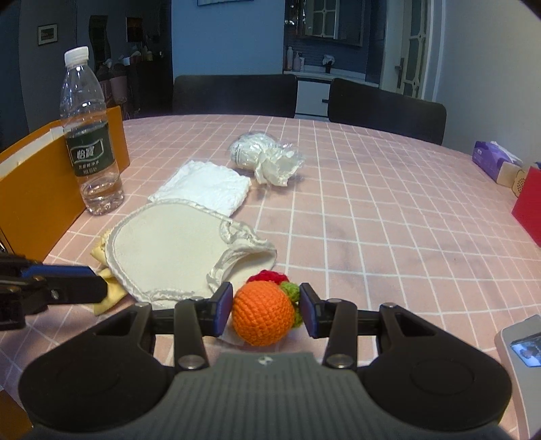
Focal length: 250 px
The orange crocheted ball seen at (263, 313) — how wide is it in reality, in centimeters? It's about 3.4 cm across.
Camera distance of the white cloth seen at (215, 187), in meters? Roughly 0.309 m from the viewpoint.
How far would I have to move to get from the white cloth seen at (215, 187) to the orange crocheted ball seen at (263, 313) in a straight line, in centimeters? Just about 21.5 cm.
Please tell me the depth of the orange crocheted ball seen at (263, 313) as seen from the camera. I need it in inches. Close to 5.0 in.
